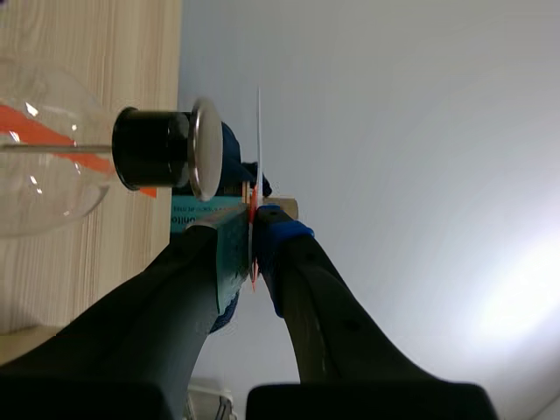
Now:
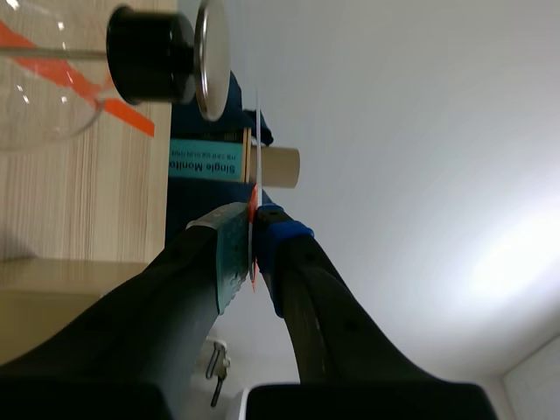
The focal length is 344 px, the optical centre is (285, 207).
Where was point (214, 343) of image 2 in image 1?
[220, 397]
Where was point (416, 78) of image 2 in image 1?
[407, 123]
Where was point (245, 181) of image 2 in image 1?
hidden
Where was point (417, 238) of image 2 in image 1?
[422, 278]
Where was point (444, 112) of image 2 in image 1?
[437, 153]
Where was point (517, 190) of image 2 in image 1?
[517, 225]
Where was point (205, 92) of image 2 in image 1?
[198, 179]
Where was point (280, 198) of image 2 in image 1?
hidden
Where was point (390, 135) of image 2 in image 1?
[386, 177]
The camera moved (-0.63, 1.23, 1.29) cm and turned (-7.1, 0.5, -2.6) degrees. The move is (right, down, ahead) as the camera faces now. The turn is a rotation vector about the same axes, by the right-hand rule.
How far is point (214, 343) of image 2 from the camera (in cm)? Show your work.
Match in image 1: (220, 397)
Lens distortion: small
Without the rotation = (220, 397) rotated by (7.1, -0.5, 2.6) degrees = (214, 342)
Disparity in y = 342 - 343 = -1 px, too small to triangulate
Estimated depth ≈ 195.4 cm
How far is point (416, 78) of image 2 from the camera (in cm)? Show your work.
Match in image 1: (407, 123)
Lens distortion: small
Without the rotation = (407, 123) rotated by (7.1, -0.5, 2.6) degrees = (413, 82)
Disparity in y = 82 - 78 = 4 px, too small to triangulate
Estimated depth ≈ 99.8 cm
